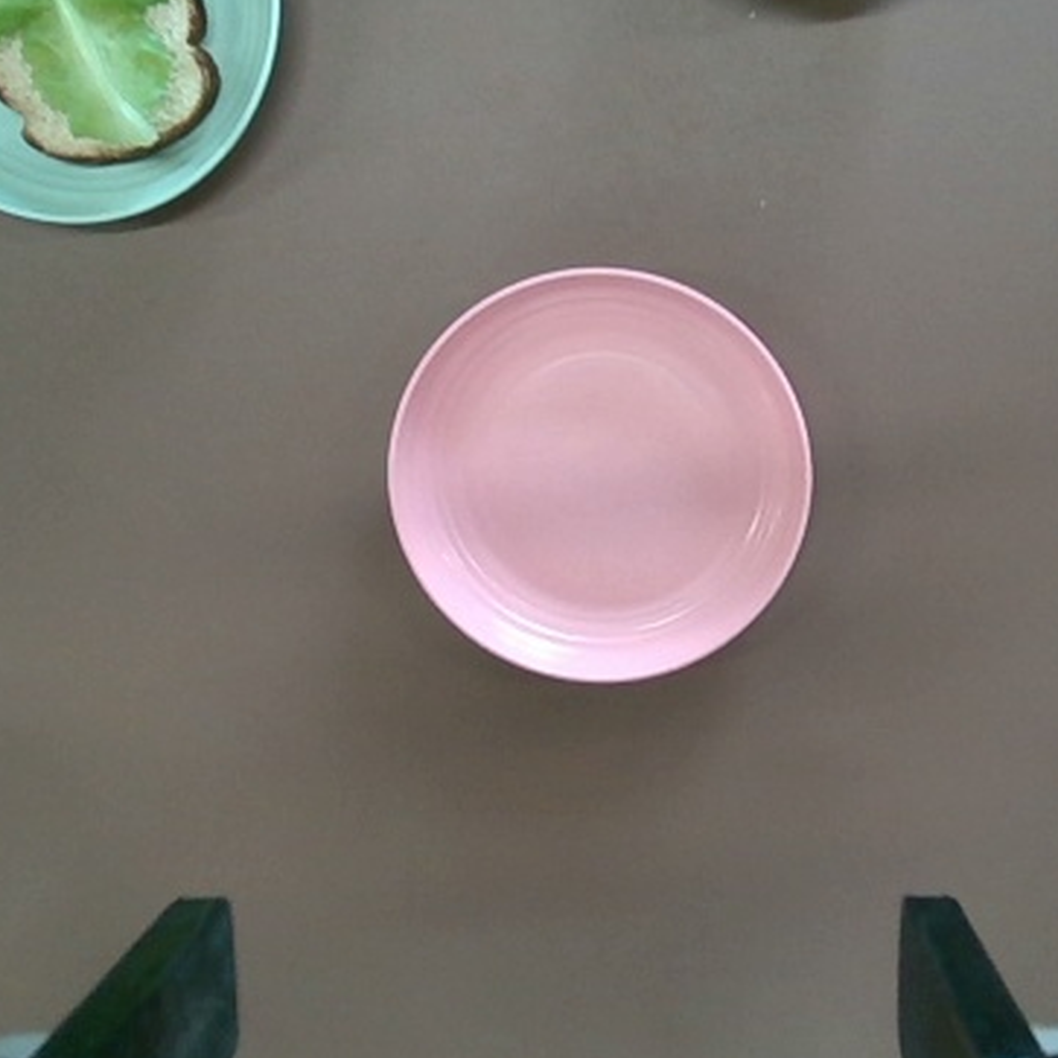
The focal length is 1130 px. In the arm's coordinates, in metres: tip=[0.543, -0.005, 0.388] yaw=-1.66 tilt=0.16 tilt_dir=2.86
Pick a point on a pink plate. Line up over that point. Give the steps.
Pink plate: pixel (596, 467)
Going straight down, the gripper lands at: (644, 426)
Offset right in the picture ≈ -0.023 m
Offset up in the picture ≈ -0.020 m
Picture right, in the arm's axes = (cos(yaw), sin(yaw)) = (cos(-1.66), sin(-1.66)) = (-0.089, -0.996)
Picture up, in the arm's axes = (-sin(yaw), cos(yaw)) = (0.996, -0.089)
Move = offset right * picture right + offset up * picture up = -0.023 * (-0.089, -0.996) + (-0.020) * (0.996, -0.089) = (-0.018, 0.025) m
Goal = tip + move = (0.543, -0.005) + (-0.018, 0.025) = (0.525, 0.020) m
Length of the move = sqrt((-0.018)^2 + 0.025^2) = 0.031 m
Already lined up (within 0.02 m)? 0.031 >= 0.02, so no
